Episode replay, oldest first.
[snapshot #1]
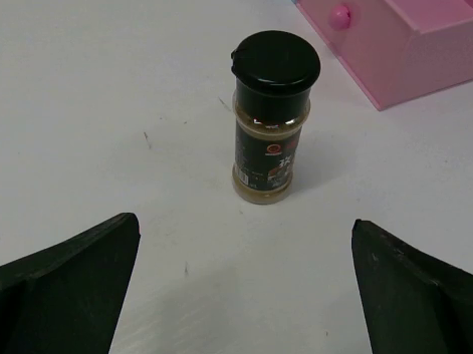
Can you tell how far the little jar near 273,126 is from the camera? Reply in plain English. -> By my estimate, the little jar near 273,126 is 7.6 inches from the camera.
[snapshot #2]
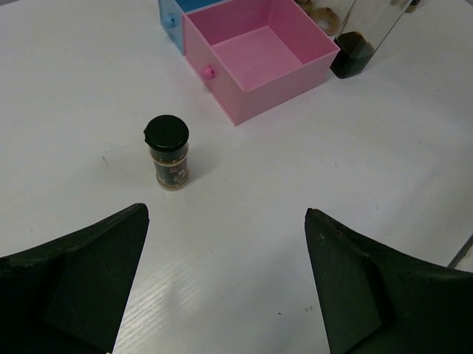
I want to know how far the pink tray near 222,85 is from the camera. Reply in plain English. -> The range from the camera to the pink tray near 222,85 is 15.0 inches.
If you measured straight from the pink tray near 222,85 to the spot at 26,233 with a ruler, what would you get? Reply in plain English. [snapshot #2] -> Taking depth into account, the pink tray near 222,85 and the spot at 26,233 are 11.3 inches apart.
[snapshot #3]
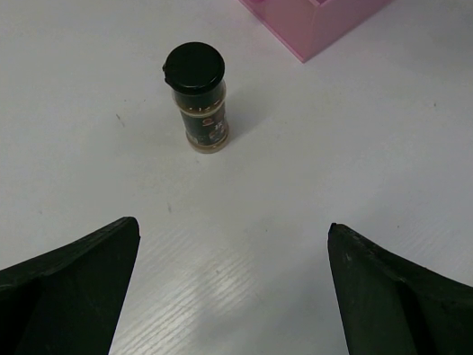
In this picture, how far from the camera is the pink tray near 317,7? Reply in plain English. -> The pink tray near 317,7 sits 11.5 inches from the camera.
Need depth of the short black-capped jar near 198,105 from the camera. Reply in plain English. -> The short black-capped jar near 198,105 is at a depth of 9.9 inches.
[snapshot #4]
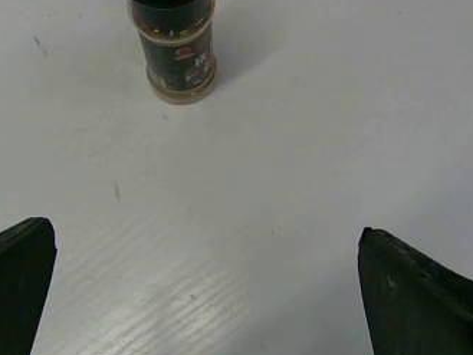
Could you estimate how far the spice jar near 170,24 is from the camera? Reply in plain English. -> The image puts the spice jar near 170,24 at a depth of 9.5 inches.
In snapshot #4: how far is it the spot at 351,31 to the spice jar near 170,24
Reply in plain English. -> A string stretched from the spot at 351,31 to the spice jar near 170,24 would measure 5.4 inches.
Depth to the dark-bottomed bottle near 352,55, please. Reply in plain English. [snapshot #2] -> By my estimate, the dark-bottomed bottle near 352,55 is 17.0 inches from the camera.
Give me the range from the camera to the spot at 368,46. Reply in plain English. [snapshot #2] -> The spot at 368,46 lies at roughly 16.7 inches from the camera.
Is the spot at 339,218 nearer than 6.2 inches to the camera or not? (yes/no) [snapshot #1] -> no
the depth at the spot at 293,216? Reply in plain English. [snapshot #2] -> The distance between the lens and the spot at 293,216 is 14.4 inches.
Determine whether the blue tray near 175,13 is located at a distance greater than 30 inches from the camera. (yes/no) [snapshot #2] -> no
